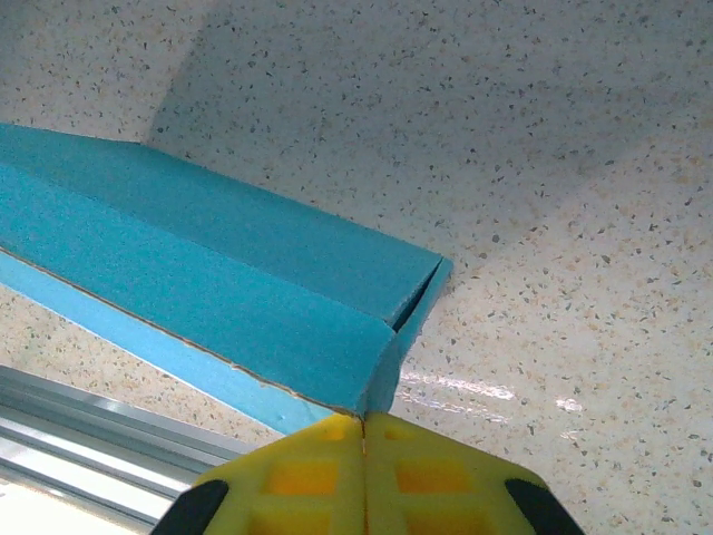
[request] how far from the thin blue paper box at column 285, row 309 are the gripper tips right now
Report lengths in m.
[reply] Around 0.034 meters.
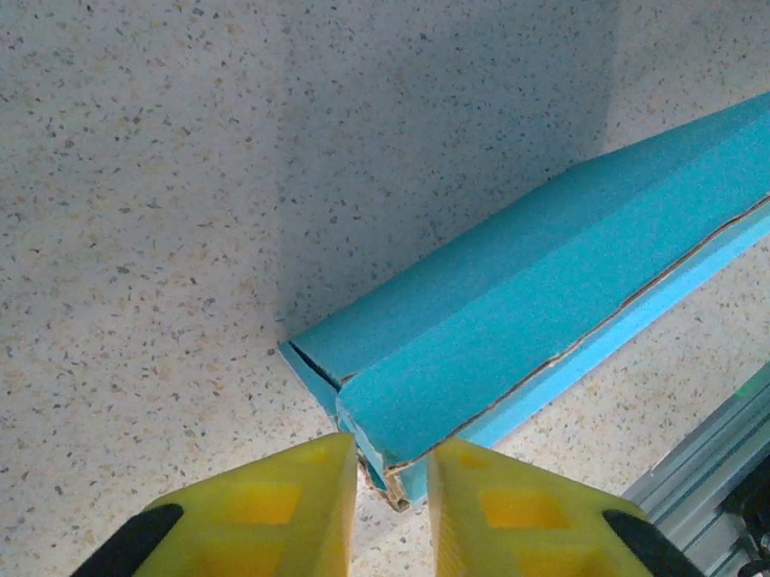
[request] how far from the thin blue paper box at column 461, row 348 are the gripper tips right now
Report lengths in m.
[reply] Around 0.027 meters.
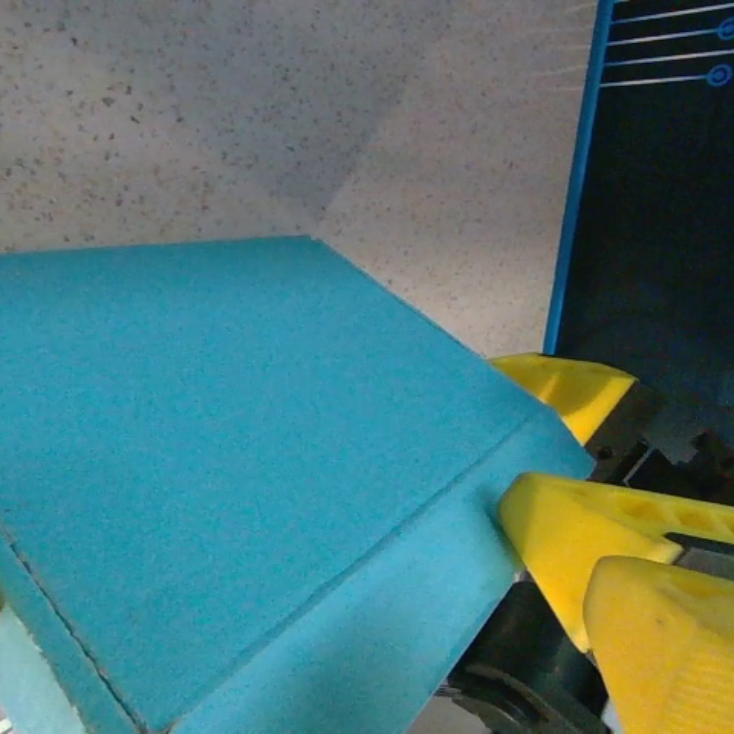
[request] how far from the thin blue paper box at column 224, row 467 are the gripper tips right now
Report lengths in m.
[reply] Around 0.043 meters.
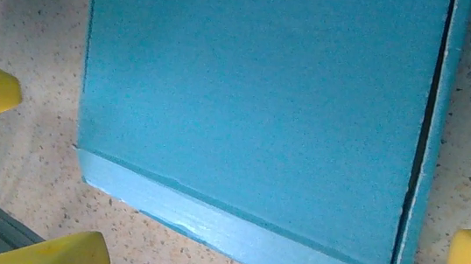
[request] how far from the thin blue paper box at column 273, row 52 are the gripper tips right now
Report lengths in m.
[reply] Around 0.079 meters.
